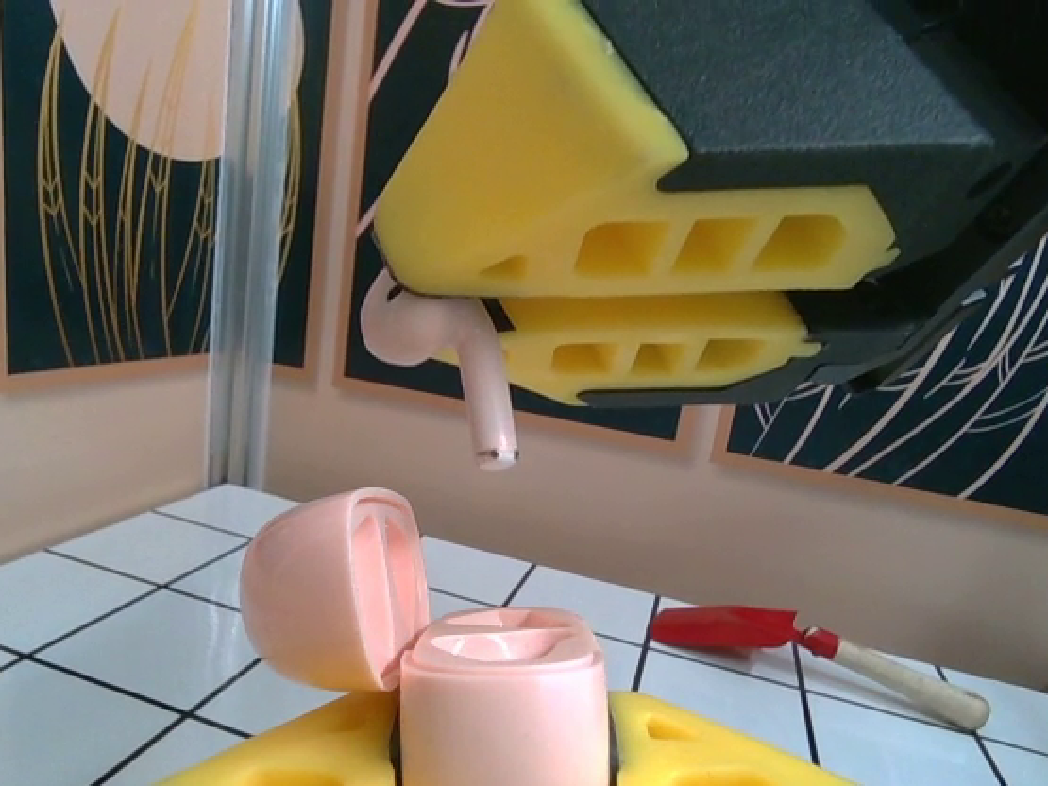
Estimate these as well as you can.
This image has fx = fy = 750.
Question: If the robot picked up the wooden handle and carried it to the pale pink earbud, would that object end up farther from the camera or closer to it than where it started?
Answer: closer

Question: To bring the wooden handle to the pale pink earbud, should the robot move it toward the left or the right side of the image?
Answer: left

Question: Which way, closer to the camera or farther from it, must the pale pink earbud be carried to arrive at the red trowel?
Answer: farther

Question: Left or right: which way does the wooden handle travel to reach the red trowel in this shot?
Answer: left

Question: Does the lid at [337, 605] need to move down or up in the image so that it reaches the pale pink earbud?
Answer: up

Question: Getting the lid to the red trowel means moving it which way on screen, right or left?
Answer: right

